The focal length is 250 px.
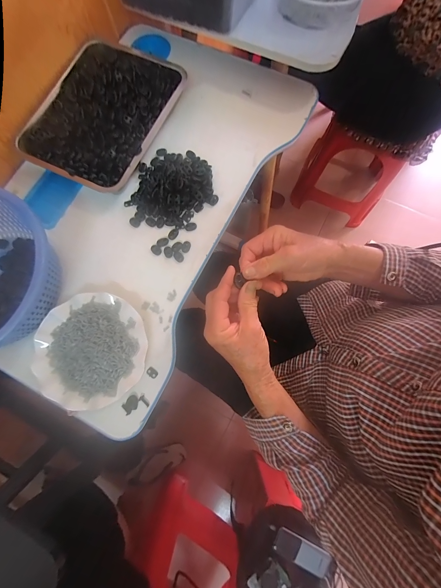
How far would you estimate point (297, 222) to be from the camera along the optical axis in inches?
48.43

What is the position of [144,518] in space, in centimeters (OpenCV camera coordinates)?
(-23.2, 68.6, 75.8)

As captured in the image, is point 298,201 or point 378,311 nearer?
point 378,311

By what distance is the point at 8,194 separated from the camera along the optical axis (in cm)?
38.4

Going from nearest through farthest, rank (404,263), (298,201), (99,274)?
(404,263) < (99,274) < (298,201)

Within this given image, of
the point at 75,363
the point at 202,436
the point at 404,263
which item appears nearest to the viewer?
the point at 404,263

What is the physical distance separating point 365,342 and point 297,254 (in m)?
0.16

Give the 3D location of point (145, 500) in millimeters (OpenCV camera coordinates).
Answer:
(-245, 673, 810)

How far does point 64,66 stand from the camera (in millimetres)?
502

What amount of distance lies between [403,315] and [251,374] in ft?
0.75

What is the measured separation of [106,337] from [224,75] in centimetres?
60.8

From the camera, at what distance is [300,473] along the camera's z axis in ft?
1.01

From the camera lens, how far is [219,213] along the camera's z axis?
476 millimetres

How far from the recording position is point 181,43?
0.57 m

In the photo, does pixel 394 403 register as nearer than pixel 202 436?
Yes

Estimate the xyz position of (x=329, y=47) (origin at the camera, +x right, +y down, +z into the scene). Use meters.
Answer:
(0.211, -0.480, 0.483)

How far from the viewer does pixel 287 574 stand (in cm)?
57.0

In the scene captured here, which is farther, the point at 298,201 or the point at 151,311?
the point at 298,201

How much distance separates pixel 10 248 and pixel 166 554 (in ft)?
2.91

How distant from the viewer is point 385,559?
221 millimetres

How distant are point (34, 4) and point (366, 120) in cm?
88.3

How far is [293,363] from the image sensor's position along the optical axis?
430 mm

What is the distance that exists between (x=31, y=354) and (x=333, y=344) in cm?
48.7
